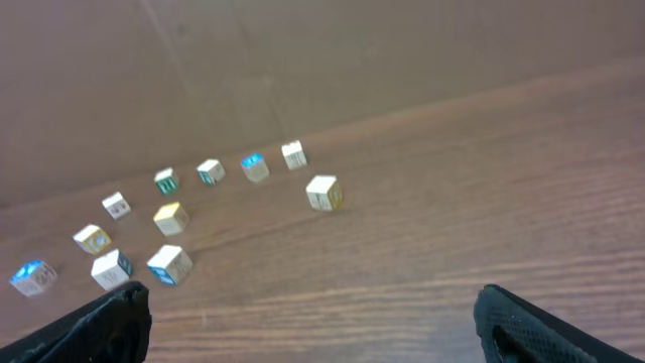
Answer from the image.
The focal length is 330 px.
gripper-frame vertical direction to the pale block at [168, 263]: down
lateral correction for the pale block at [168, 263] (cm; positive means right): -16.8
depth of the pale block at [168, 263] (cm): 35.8
